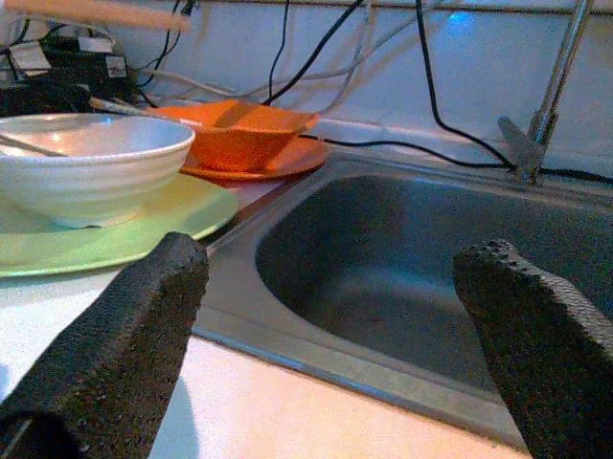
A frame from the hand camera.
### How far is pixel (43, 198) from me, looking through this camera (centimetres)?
Its depth is about 24.2 cm.

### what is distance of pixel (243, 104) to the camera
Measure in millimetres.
The depth is 535 mm.

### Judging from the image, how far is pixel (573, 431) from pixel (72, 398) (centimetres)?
Approximately 7.8 cm.

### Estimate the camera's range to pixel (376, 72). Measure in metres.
It's 0.547 m away.

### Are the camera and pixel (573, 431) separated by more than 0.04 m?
yes

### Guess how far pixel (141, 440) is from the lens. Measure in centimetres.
About 6.7 cm from the camera.

